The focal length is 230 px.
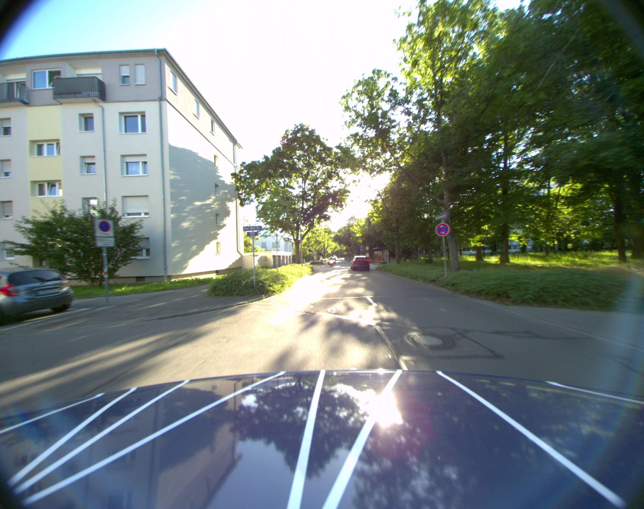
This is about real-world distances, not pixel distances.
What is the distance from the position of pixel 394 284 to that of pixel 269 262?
22543mm

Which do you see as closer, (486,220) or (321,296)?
(321,296)

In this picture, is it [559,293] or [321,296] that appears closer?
[559,293]

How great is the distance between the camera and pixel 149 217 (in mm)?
14756

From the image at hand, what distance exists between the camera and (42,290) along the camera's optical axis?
6.53m

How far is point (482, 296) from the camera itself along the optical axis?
739 cm

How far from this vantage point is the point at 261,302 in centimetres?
882

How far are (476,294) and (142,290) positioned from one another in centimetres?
1481

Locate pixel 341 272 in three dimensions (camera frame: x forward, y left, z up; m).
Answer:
(24.61, -1.94, -1.64)

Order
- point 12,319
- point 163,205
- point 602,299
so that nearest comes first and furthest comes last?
point 602,299 < point 12,319 < point 163,205

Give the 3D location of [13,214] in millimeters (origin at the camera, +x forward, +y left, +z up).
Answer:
(15040, 20591, 2835)

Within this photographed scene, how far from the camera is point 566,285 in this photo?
604 centimetres

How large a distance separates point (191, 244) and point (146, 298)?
7.89 metres

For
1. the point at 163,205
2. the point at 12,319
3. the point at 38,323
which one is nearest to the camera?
the point at 12,319

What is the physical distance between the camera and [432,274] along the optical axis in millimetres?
12897

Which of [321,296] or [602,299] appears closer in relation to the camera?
[602,299]

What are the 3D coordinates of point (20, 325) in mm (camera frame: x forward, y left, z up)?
(6517, 8736, -1965)

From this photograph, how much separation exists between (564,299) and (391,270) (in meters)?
13.6

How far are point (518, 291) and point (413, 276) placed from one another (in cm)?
700

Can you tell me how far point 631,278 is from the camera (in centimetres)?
899

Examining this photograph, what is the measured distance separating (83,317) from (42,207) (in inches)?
566

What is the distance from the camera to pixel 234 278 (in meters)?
10.2

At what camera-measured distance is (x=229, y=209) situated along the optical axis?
23.5 meters
